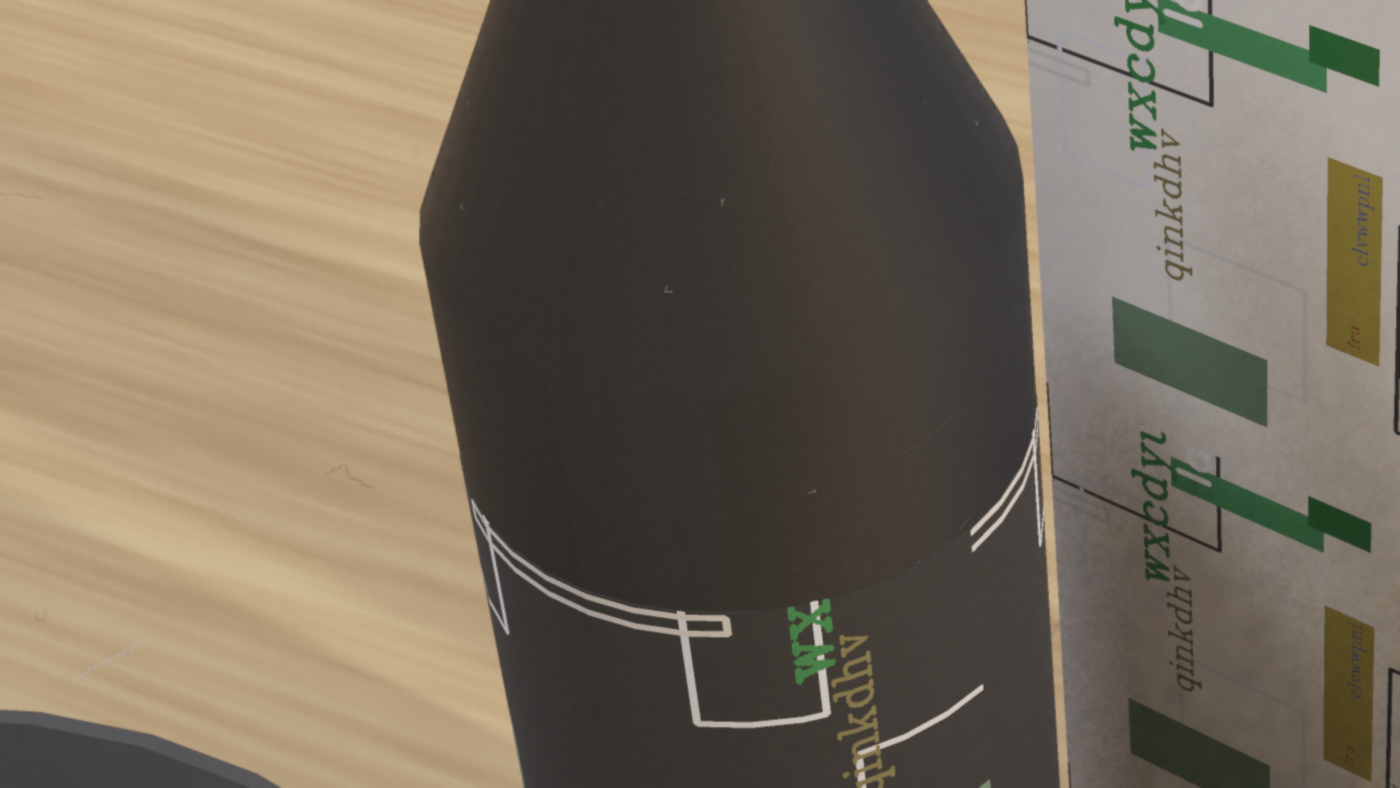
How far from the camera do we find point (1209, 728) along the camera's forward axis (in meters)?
0.559

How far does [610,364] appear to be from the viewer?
44.1 cm

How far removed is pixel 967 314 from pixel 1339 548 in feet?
0.302

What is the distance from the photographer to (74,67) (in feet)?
2.739

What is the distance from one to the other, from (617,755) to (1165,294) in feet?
0.323

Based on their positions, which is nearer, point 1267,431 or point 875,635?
point 875,635

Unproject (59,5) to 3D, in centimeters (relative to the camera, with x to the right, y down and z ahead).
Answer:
(-14.6, -8.9, 85.5)

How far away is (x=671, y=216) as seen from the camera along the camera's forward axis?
0.433 metres

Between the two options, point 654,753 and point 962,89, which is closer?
point 962,89

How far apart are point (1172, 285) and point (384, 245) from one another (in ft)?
0.971

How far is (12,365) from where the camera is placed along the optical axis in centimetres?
75.6

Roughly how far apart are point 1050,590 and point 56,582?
0.187 m

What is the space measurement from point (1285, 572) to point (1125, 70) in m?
0.081

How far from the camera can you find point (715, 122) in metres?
0.429

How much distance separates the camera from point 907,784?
0.488 meters

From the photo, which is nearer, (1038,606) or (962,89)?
(962,89)

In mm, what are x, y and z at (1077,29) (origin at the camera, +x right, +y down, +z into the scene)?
(50, -48, 491)

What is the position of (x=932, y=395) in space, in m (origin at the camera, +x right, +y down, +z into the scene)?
(0.028, 0.000, 0.451)

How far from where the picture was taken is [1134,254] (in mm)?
509

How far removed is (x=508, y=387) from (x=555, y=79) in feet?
0.133

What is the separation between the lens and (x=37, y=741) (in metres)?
0.611
